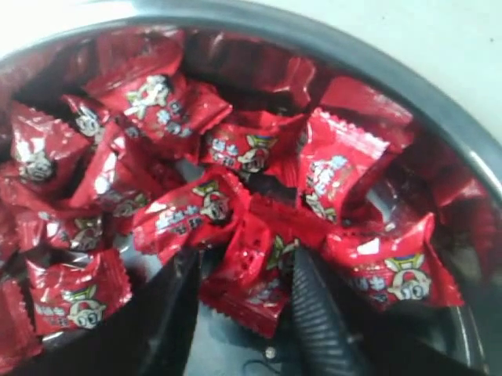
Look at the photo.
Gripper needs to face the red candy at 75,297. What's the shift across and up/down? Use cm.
5.7 centimeters to the left, 1.2 centimeters down
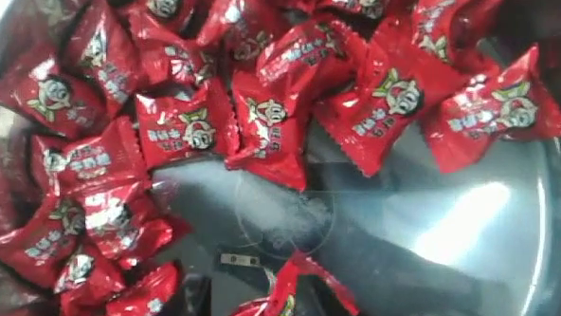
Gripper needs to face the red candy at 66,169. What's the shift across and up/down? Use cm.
7.0 centimeters to the left, 1.5 centimeters up
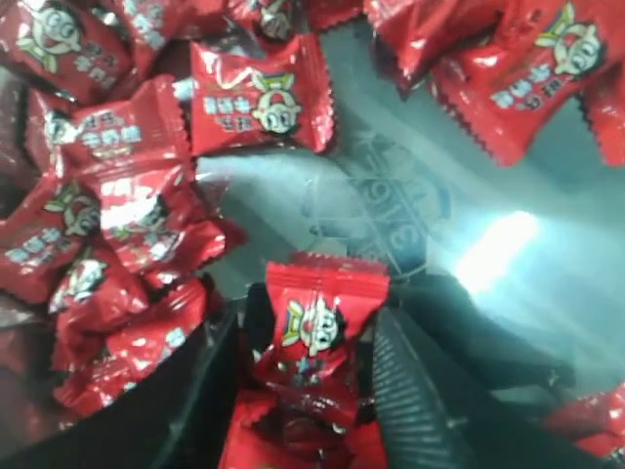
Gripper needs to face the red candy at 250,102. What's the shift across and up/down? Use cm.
1.4 centimeters to the left, 5.6 centimeters up
